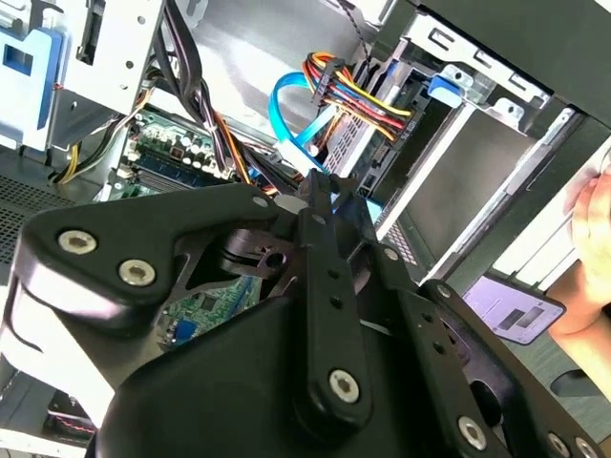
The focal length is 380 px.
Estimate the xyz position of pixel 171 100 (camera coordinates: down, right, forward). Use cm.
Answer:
(-10.9, -11.5, 32.4)

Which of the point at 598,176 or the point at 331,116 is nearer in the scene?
the point at 331,116

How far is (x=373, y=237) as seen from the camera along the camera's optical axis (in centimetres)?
13.1

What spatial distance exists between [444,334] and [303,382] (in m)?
0.043

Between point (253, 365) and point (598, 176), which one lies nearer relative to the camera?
point (253, 365)

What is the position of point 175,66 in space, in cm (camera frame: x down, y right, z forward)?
(-10.2, -8.2, 23.8)

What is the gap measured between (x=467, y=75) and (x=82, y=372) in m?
0.195

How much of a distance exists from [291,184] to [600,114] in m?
0.197

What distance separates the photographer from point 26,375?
13.00 inches

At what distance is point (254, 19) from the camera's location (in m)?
0.304

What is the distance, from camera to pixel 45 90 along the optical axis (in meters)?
0.167

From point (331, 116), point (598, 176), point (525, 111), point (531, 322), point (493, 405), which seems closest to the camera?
point (493, 405)

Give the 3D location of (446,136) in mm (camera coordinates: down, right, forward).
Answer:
(-49, 77, 205)

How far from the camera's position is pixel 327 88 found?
190 mm

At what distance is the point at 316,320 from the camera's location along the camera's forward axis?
7.5 centimetres

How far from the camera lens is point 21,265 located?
6.6cm

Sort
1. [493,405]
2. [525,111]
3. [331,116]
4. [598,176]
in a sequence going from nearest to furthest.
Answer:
[493,405] → [525,111] → [331,116] → [598,176]

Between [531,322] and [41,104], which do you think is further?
[531,322]

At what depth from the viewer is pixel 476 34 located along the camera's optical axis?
0.534 ft

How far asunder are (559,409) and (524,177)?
148 mm

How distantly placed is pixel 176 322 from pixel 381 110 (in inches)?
14.16

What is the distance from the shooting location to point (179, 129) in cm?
33.2
